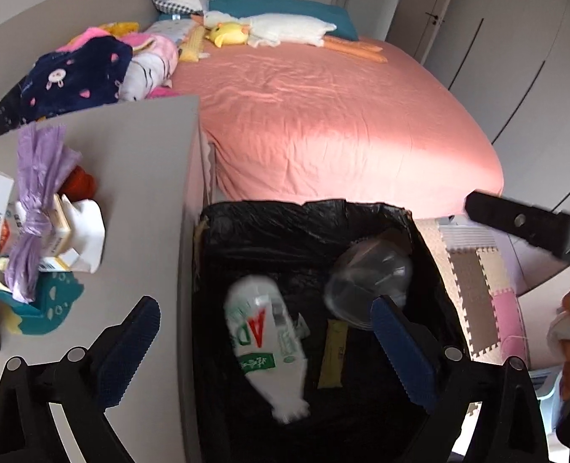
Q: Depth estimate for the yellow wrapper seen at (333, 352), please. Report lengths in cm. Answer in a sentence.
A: In camera coordinates, the yellow wrapper seen at (333, 352) has a depth of 41.8 centimetres.
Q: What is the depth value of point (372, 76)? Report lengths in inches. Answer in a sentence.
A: From the viewpoint of this photo, point (372, 76) is 43.5 inches away.
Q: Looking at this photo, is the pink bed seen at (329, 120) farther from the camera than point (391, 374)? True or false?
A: true
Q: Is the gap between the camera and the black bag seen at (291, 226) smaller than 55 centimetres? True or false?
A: true
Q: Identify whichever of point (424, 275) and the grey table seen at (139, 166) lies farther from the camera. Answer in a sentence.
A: Measured from the camera, the farther of point (424, 275) and the grey table seen at (139, 166) is point (424, 275).
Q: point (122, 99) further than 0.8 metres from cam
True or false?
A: false
